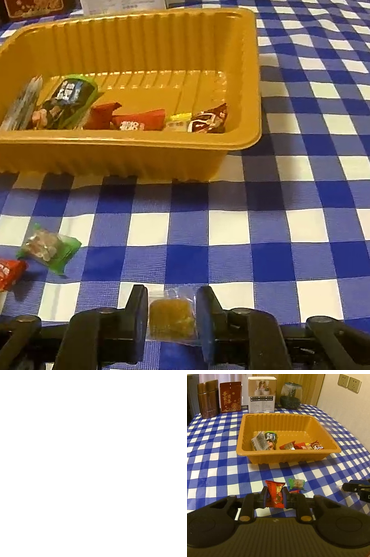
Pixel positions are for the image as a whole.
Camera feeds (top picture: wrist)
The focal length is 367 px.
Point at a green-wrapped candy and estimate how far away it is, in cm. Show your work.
Location: (50, 246)
Endpoints: (42, 264), (56, 233)
Size in the image = sqrt((56 - 42)^2 + (264 - 233)^2) = 34 px
Actual size ≈ 2.3 cm
Depth = focal length * actual size / size in the image = 367 * 2.3 / 34 = 24.8 cm
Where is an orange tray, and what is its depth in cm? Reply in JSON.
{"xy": [123, 167], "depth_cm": 26.9}
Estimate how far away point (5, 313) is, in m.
0.220
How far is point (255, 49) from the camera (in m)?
0.272
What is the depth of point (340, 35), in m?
0.418
